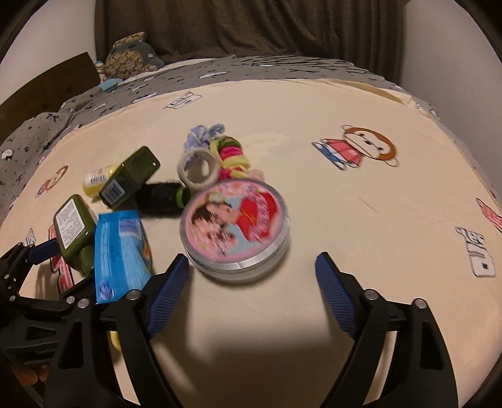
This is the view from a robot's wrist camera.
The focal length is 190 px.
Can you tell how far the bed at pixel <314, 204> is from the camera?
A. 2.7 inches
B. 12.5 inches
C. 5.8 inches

C

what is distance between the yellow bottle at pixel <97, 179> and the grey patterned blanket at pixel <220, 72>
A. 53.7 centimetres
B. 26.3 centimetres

A

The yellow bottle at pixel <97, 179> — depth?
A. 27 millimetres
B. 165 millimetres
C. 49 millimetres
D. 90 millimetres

B

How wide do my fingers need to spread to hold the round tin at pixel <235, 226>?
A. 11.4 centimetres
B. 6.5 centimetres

B

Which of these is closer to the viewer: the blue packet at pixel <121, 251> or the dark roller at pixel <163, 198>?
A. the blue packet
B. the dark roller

A

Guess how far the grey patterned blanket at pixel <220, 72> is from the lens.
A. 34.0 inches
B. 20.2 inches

B

